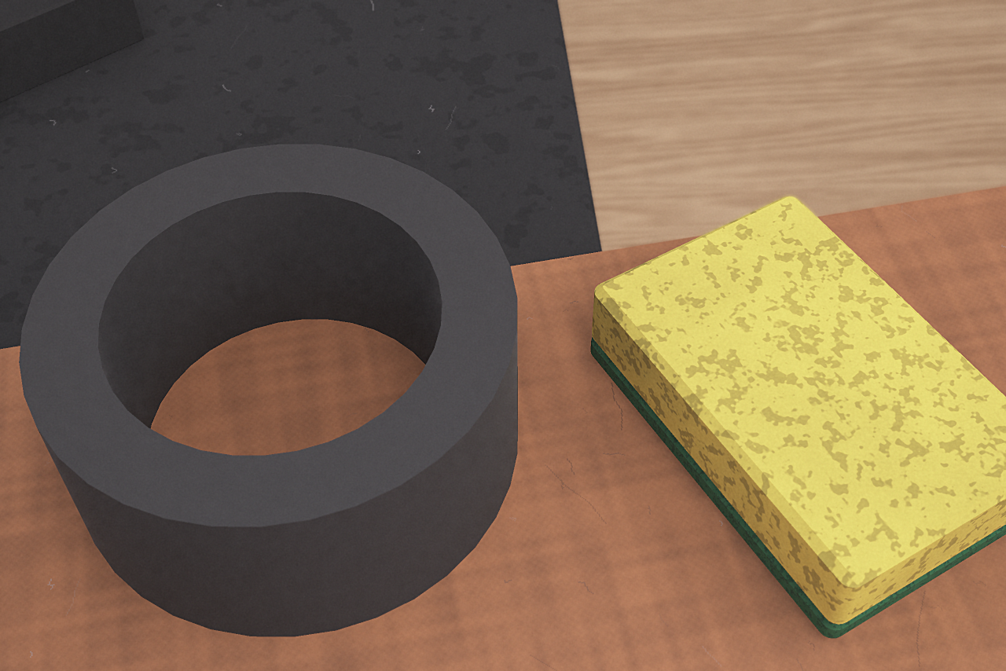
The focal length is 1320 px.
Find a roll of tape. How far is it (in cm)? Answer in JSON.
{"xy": [236, 278], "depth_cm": 33.6}
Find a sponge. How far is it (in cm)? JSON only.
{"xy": [810, 409], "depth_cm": 30.2}
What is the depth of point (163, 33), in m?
0.44
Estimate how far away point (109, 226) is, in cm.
31.1
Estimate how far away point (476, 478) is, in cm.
29.0
